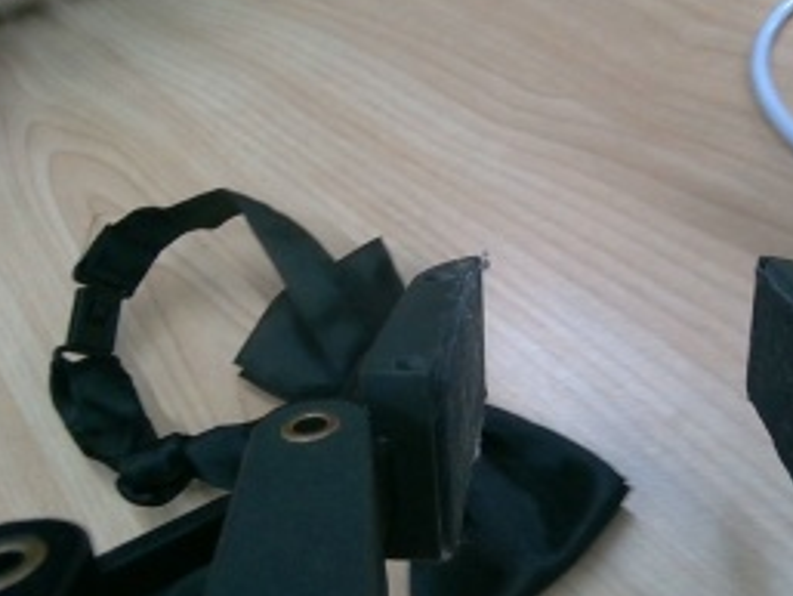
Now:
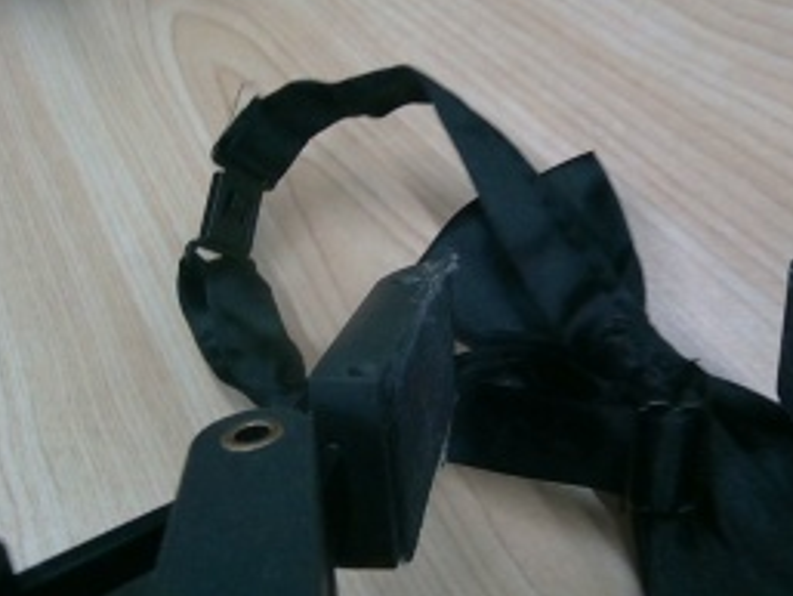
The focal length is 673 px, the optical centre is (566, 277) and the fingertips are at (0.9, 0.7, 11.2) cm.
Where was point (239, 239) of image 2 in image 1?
[101, 340]
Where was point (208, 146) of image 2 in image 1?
[71, 268]
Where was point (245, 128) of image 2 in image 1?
[101, 249]
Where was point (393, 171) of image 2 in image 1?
[237, 268]
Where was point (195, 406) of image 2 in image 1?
[70, 482]
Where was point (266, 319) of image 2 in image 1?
[126, 402]
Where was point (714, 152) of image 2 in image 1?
[490, 223]
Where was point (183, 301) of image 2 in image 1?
[54, 397]
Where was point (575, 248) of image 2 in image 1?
[358, 316]
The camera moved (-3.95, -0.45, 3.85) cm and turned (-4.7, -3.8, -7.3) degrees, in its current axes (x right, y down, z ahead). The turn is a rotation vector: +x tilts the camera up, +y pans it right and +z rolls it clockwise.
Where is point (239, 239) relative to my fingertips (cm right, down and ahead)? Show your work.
Same point in image 1: (101, 340)
Lens distortion: small
Without the rotation = (101, 340) rotated by (4.7, 3.8, 7.3) degrees = (164, 229)
Parallax in x = 164 - 239 = -75 px
Pixels from centre = 164 - 566 = -402 px
Depth = (focal length × move right - pixels from centre × move ahead) / parallax = (673 × (-3.95) - (-402) × 3.85) / (-75) = (-2658.35 - (-1547.7)) / (-75) = -1110.65 / (-75) = 14.8 cm
Right of the camera = (x - centre x) × depth / focal length = (239 - 566) × 14.8 / 673 = -7.2 cm
Down from the camera = (y - centre y) × depth / focal length = (239 - 277) × 14.8 / 673 = -0.8 cm
From the fingertips = (right, down, depth) - fingertips = (-7.2, -0.8, 14.8) - (0.9, 0.7, 11.2) = (-8.1, -1.5, 3.6) cm
Between the fingers? no
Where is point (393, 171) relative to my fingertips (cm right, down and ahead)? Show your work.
Same point in image 1: (237, 268)
Lens distortion: small
Without the rotation = (237, 268) rotated by (4.7, 3.8, 7.3) degrees = (296, 176)
Parallax in x = 296 - 393 = -97 px
Pixels from centre = 296 - 566 = -270 px
Depth = (focal length × move right - pixels from centre × move ahead) / parallax = (673 × (-3.95) - (-270) × 3.85) / (-97) = (-2658.35 - (-1039.5)) / (-97) = -1618.85 / (-97) = 16.7 cm
Right of the camera = (x - centre x) × depth / focal length = (393 - 566) × 16.7 / 673 = -4.3 cm
Down from the camera = (y - centre y) × depth / focal length = (171 - 277) × 16.7 / 673 = -2.6 cm
From the fingertips = (right, down, depth) - fingertips = (-4.3, -2.6, 16.7) - (0.9, 0.7, 11.2) = (-5.2, -3.3, 5.5) cm
Between the fingers? no
